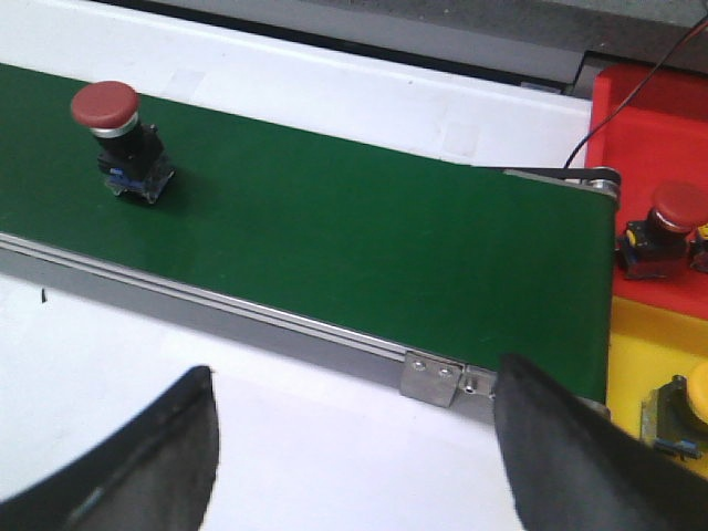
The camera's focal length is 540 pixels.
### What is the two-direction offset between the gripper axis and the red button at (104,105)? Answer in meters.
0.144 meters to the left; 0.040 meters up

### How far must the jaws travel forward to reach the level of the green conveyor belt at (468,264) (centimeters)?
21.8 centimeters

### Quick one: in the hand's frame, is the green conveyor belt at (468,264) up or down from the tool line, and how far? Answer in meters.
0.056 meters down

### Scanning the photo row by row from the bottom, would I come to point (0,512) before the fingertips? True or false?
true

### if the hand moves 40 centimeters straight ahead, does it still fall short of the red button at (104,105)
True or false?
false

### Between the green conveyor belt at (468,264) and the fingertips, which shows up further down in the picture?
the fingertips

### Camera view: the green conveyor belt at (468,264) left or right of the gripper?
right

